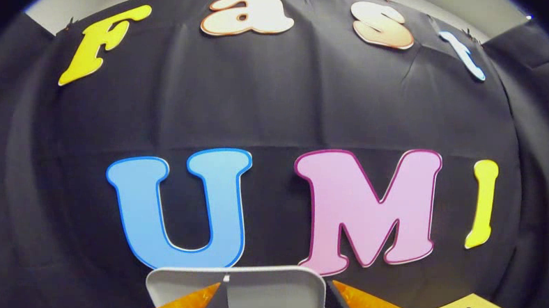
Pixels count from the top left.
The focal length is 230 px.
Question: What depth would a depth sensor at the camera report for pixel (434, 233)? Give it in inches.
Answer: 16.6 inches.

Question: Camera distance of pixel (100, 215)? Give it in inches.
Answer: 16.4 inches.

Question: What's the camera's distance to pixel (129, 117)? Give it in inches.
Answer: 17.5 inches.

Question: distance from camera to pixel (432, 194)? Give it in inches.
Answer: 16.8 inches.

